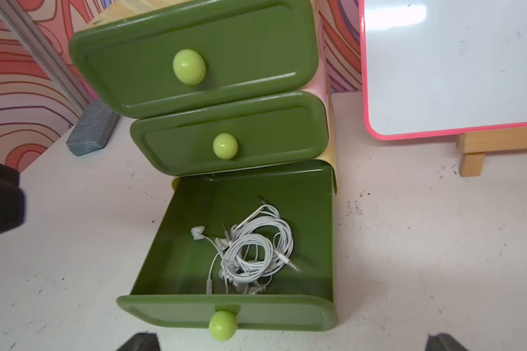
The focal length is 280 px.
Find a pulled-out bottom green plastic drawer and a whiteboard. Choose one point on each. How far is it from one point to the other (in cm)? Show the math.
Pulled-out bottom green plastic drawer: at (168, 300), depth ≈ 24.6 cm
Whiteboard: at (506, 35), depth ≈ 27.1 cm
Gap in the image plane ≈ 39.5 cm
Depth gap = 27.1 - 24.6 = 2.5 cm
Straight-line distance = √(gap in the image plane² + depth gap²) = √(39.5² + 2.5²) = 39.6 cm
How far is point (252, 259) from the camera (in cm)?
31.9
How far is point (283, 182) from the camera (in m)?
0.387
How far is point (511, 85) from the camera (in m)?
0.283
